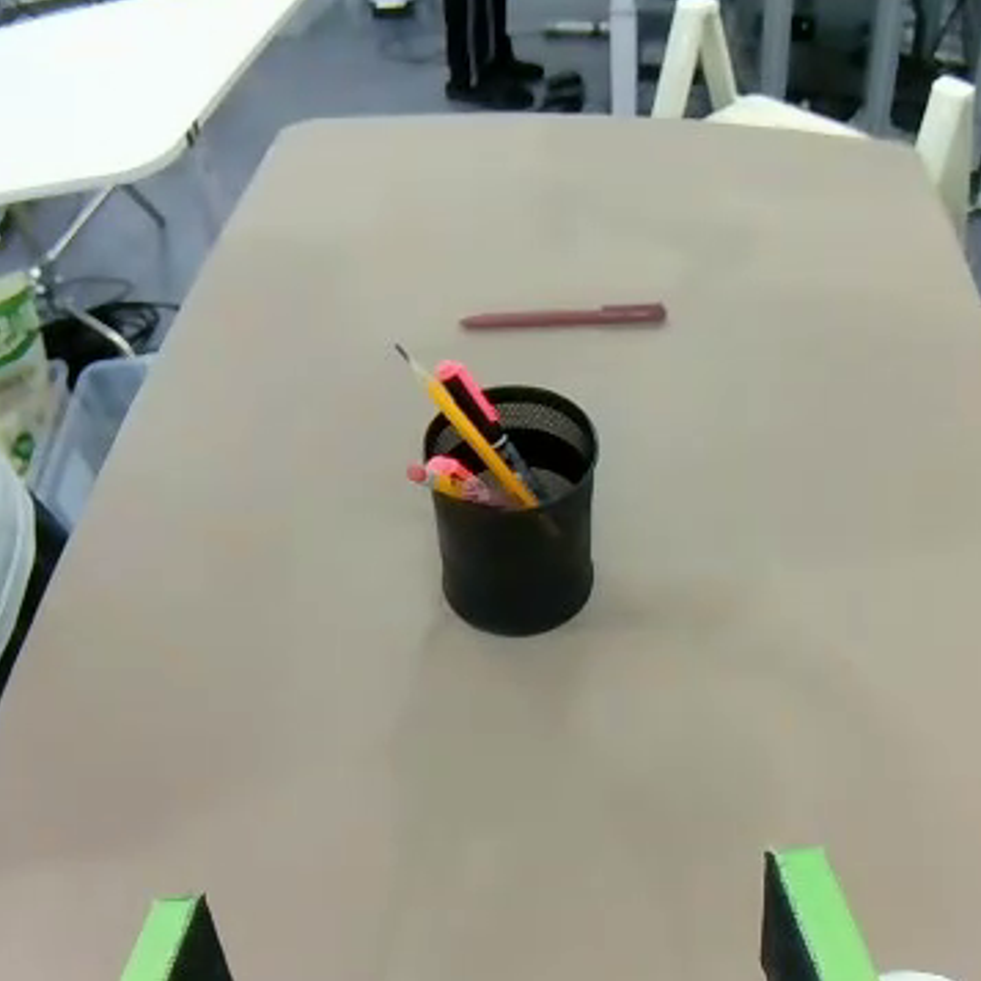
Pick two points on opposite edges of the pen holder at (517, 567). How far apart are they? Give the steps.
Physical size ≈ 7.2 cm
Edges: (434, 507), (588, 514)
Size in the image = √((588 - 434)² + (514 - 507)²) = 154 px
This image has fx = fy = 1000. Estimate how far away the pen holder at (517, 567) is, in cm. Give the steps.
Distance = focal length · physical size / size in the image = 1000 · 7.2 / 154 = 46.8 cm
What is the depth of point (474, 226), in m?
0.74
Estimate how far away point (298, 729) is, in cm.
49.6
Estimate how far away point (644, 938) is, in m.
0.42
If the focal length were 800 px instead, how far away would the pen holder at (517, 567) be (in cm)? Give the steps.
Distance = focal length · physical size / size in the image = 800 · 7.2 / 154 = 37.4 cm
